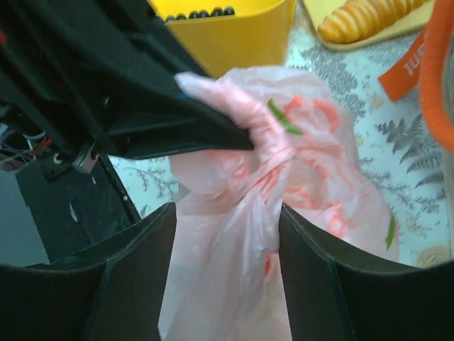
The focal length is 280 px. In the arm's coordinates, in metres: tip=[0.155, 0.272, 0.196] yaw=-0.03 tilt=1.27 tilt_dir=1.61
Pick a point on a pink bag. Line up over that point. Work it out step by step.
Pink bag: pixel (224, 295)
Where the gripper would land: (261, 250)
Error right in the image ≈ -0.003 m
Error up in the image ≈ -0.042 m
Image right, in the arm's axes = (cos(yaw), sin(yaw)) = (cos(-0.03), sin(-0.03)) = (1.000, -0.030)
Image up, in the arm's axes = (-sin(yaw), cos(yaw)) = (0.030, 1.000)
Move = error right · image right + error up · image up = -0.003 · (1.000, -0.030) + (-0.042) · (0.030, 1.000) = (-0.004, -0.042) m
Goal = tip + move = (0.155, 0.272) + (-0.004, -0.042) = (0.151, 0.230) m
Length of the move = √((-0.004)² + (-0.042)²) = 0.042 m
Lined up to begin with (within 0.02 m)? 0.042 ≥ 0.02, so no
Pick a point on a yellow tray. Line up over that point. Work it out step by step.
Yellow tray: pixel (412, 23)
Where the gripper would land: (261, 250)
Error right in the image ≈ 0.211 m
Error up in the image ≈ 0.281 m
Image right, in the arm's axes = (cos(yaw), sin(yaw)) = (cos(-0.03), sin(-0.03)) = (1.000, -0.030)
Image up, in the arm's axes = (-sin(yaw), cos(yaw)) = (0.030, 1.000)
Move = error right · image right + error up · image up = 0.211 · (1.000, -0.030) + 0.281 · (0.030, 1.000) = (0.219, 0.275) m
Goal = tip + move = (0.155, 0.272) + (0.219, 0.275) = (0.374, 0.547) m
Length of the move = √(0.219² + 0.275²) = 0.352 m
Lined up to begin with (within 0.02 m)? 0.352 ≥ 0.02, so no
